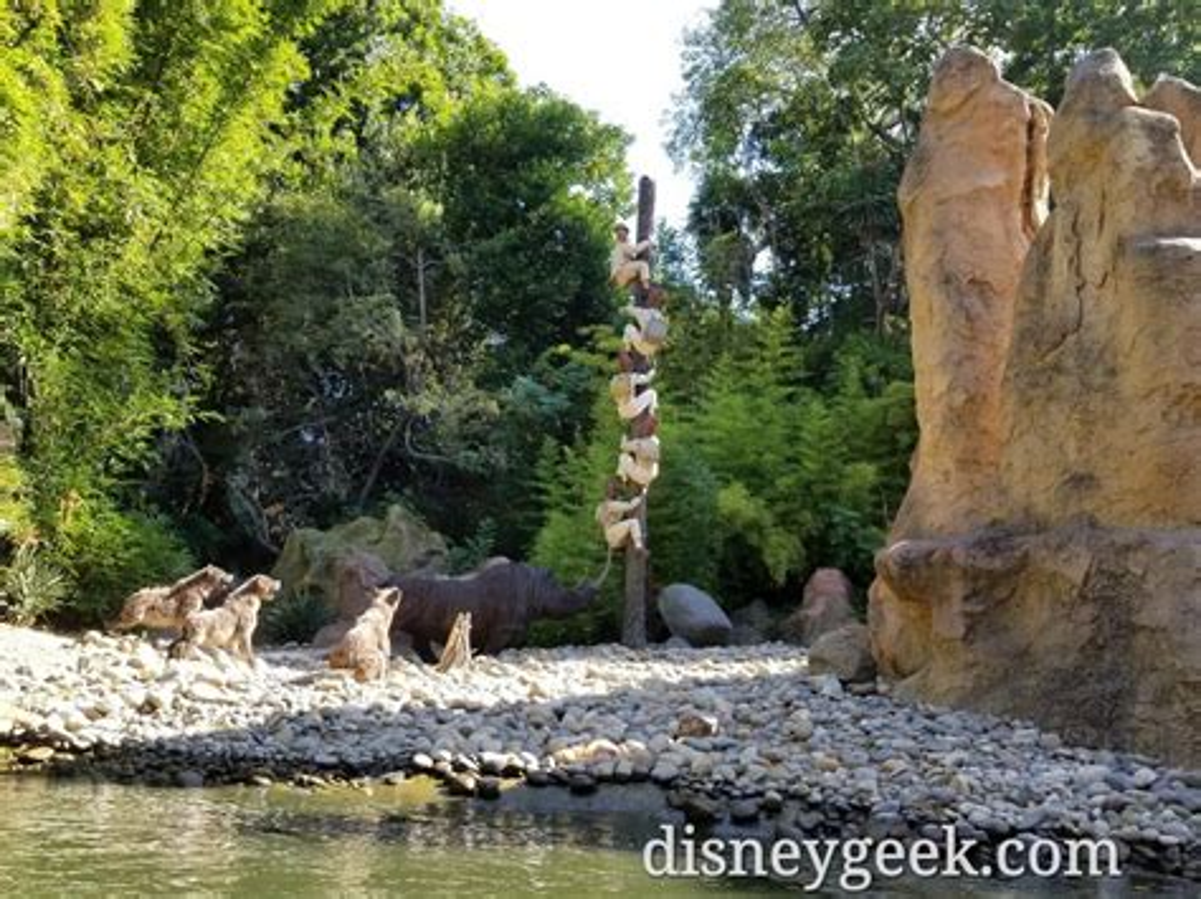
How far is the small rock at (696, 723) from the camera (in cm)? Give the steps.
Endpoints: (676, 725), (718, 725)
True span ≈ 20.2 cm
Span in pixels = 718 - 676 = 42 px
Focal length ≈ 1280 px
Distance = focal length × true span / span in pixels = 1280 × 20.2 / 42 = 615.6 cm
